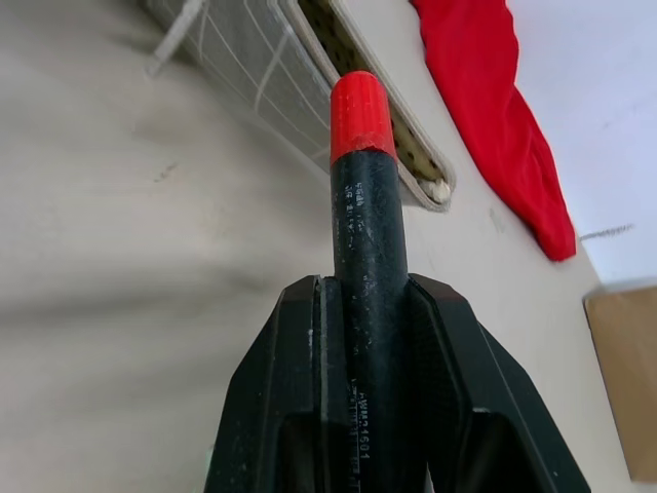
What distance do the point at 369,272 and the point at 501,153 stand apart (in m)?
0.449

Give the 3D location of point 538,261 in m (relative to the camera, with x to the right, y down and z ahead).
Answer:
(0.251, 0.019, 0.470)

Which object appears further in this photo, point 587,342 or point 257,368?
point 587,342

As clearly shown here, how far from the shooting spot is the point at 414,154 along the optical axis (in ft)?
0.498

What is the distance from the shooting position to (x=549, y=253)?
49.1 centimetres

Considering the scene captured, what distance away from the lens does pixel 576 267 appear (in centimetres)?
55.3

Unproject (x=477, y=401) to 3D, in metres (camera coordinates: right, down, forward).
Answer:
(0.022, 0.022, 0.057)

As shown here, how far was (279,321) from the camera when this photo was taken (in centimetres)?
7.1

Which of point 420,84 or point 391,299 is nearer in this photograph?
point 391,299

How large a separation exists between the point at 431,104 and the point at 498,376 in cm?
42.6

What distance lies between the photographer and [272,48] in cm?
15.2

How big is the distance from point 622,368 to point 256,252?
1.624ft

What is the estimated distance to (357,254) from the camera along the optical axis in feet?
0.286

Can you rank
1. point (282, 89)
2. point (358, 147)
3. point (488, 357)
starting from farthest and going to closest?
point (282, 89) → point (358, 147) → point (488, 357)

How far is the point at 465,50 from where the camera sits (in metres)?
0.490

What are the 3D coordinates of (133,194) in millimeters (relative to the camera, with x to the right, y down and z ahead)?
(-84, -22, 178)

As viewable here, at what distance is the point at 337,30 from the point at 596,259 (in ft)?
2.096

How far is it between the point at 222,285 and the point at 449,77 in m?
0.391

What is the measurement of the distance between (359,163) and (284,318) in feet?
0.142

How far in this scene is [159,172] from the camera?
0.623 feet

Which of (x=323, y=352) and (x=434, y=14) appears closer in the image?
(x=323, y=352)

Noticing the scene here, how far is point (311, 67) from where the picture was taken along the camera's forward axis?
145mm

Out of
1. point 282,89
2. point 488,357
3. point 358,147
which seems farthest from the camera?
point 282,89
